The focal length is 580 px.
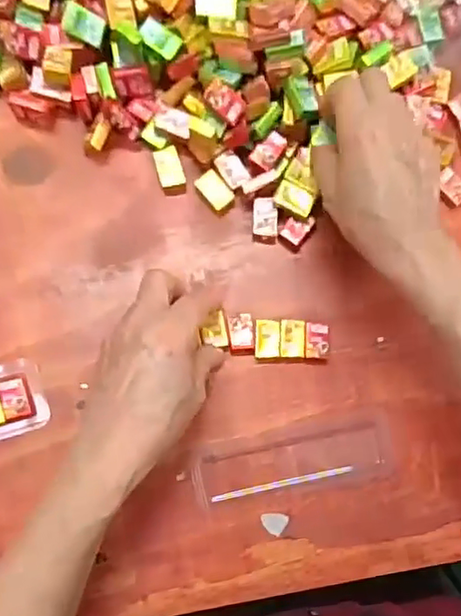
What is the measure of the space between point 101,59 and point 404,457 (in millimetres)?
337

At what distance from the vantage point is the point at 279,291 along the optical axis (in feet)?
1.382

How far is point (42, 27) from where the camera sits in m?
0.456

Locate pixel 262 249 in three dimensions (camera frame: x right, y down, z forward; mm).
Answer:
(25, -34, 433)

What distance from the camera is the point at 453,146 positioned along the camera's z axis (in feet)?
1.455

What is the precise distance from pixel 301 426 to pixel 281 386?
3.2 centimetres

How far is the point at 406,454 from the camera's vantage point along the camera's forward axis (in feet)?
1.277

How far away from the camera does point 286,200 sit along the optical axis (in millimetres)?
425

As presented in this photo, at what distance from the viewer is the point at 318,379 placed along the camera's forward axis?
40.3 cm

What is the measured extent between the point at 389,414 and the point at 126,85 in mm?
282

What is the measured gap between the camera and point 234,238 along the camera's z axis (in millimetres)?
434

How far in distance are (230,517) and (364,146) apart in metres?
0.242

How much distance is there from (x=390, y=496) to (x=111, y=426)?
0.198 metres

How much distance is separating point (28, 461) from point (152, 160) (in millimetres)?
219

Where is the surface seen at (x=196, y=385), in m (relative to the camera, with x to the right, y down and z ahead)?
(-0.019, 0.049, 0.349)

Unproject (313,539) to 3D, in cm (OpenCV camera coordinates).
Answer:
(5.7, 16.1, 37.2)

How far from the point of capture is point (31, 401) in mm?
388

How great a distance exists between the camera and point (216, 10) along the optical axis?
1.423 ft
